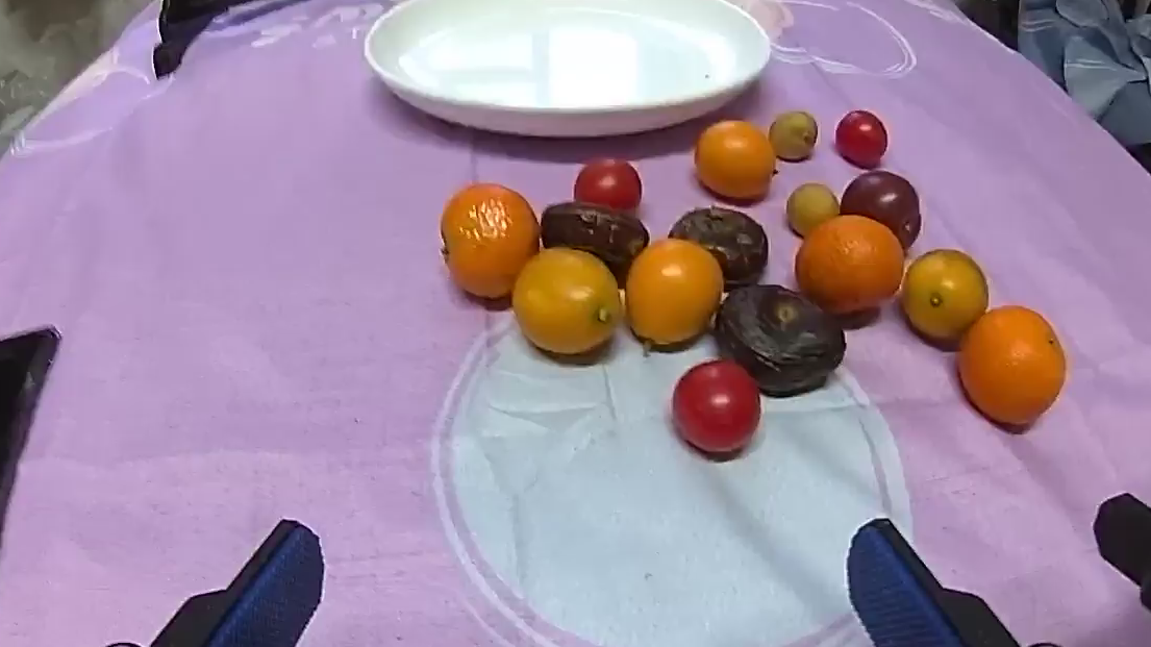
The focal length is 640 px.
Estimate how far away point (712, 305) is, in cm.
22.8
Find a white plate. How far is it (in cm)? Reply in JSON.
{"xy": [538, 51], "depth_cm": 39.8}
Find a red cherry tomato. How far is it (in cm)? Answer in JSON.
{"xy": [717, 399], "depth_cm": 19.7}
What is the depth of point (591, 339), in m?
0.219
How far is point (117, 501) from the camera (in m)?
0.184
